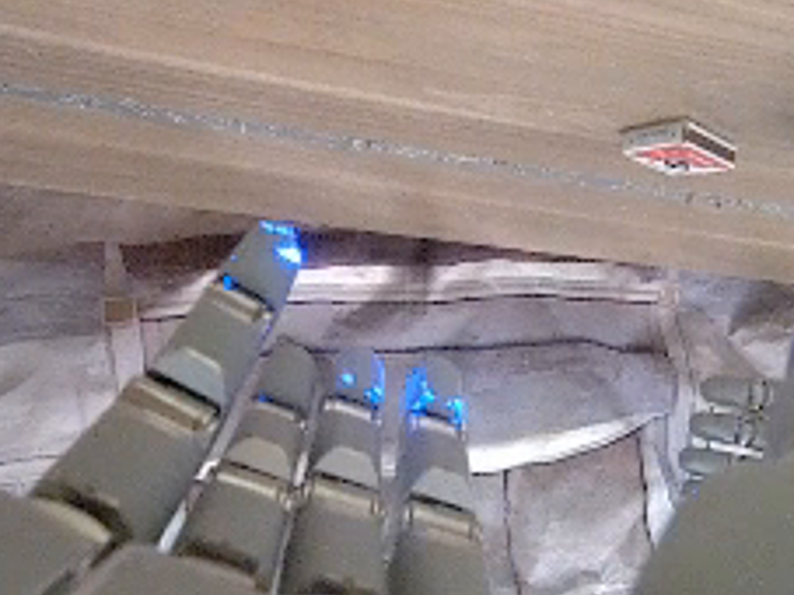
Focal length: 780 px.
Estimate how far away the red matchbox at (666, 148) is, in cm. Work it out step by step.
Actual size ≈ 6.2 cm
Edges: (620, 148), (736, 148)
Apparent size = 736 − 620 = 116 px
Depth = focal length × actual size / apparent size = 780 × 6.2 / 116 = 41.7 cm
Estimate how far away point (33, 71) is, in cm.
37.5
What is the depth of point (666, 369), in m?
0.84
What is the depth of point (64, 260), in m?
0.63
